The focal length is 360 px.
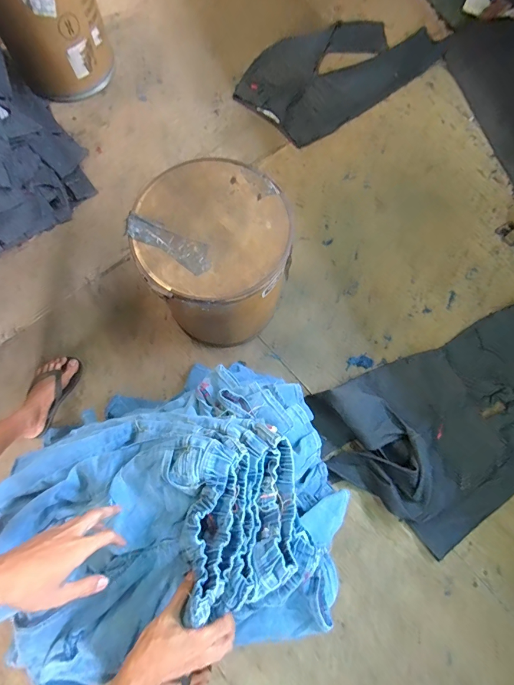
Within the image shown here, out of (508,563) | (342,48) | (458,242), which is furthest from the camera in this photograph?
(342,48)

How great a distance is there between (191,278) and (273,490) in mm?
446

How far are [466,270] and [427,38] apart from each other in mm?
977

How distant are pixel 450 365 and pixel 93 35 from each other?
1564mm

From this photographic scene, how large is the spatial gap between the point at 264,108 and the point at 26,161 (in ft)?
2.726

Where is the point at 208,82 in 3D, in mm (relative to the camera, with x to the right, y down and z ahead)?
(-179, -970, 1334)

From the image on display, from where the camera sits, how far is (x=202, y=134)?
4.296 feet

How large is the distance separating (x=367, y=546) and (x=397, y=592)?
0.429ft

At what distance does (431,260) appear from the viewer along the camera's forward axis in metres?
1.206

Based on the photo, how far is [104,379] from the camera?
42.31 inches

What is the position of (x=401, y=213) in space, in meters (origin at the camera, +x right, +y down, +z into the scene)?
(0.504, -0.449, 1.247)

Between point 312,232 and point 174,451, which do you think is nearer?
point 174,451

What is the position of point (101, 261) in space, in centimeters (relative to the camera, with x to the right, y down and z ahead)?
(-50.1, -26.2, 115.4)

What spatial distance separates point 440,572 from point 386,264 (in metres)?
0.913

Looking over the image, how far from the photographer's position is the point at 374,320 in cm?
115.5

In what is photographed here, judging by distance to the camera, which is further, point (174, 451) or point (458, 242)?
point (458, 242)

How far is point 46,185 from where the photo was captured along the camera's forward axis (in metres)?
1.108

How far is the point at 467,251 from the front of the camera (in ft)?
3.980

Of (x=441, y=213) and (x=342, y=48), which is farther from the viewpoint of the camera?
(x=342, y=48)

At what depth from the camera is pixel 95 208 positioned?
1.208m

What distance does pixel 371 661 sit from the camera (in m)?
0.910

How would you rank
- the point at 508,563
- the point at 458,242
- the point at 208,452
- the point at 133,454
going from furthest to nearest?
the point at 458,242, the point at 508,563, the point at 133,454, the point at 208,452

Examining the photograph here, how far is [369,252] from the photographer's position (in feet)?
3.986
